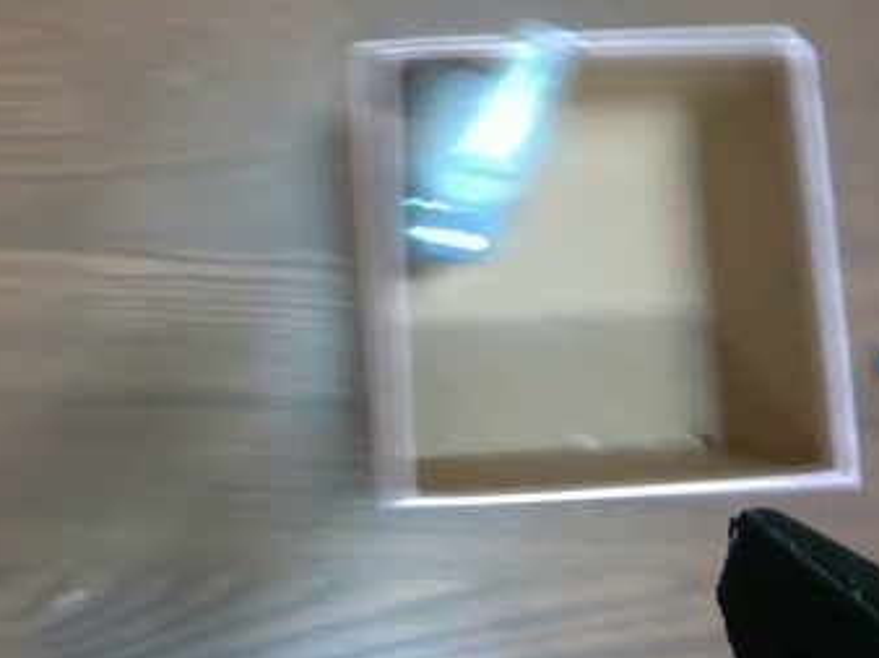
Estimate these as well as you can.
I want to know the distance between the gripper fingertips and the container at (609,365).
A) 370 mm
B) 128 mm
C) 75 mm
D) 217 mm
A

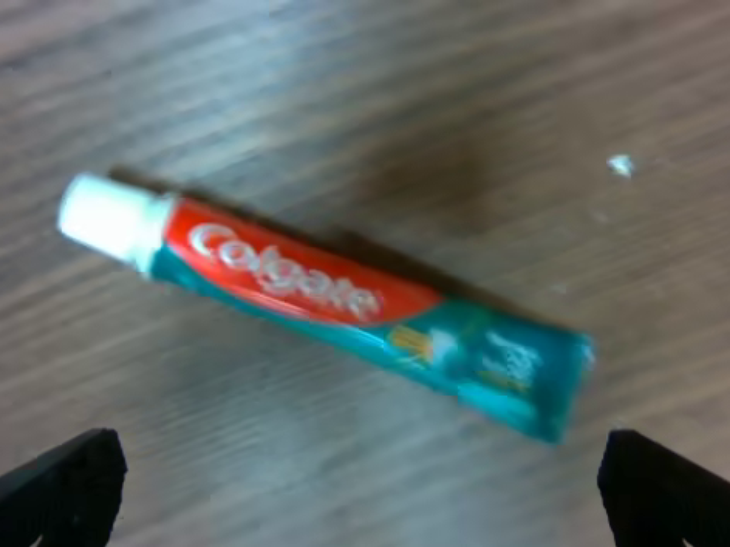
I want to know the distance between the gripper fingertips and the toothpaste tube at (491,357).
A) 177 mm
B) 56 mm
C) 31 mm
D) 99 mm
B

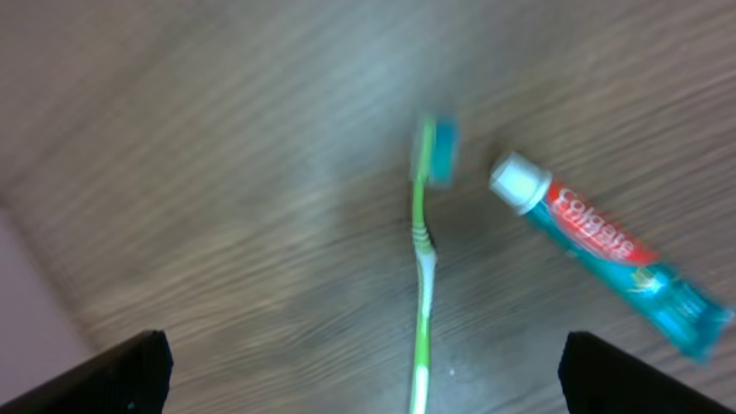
I want to know the distance between the gripper fingertips and the toothpaste tube at (689,318).
A) 47 mm
B) 99 mm
C) 209 mm
C

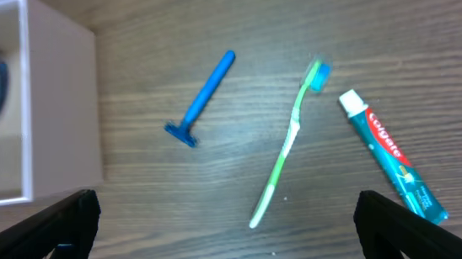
I want to know the distance between the gripper fingertips and the toothpaste tube at (421,201).
A) 244 mm
B) 163 mm
A

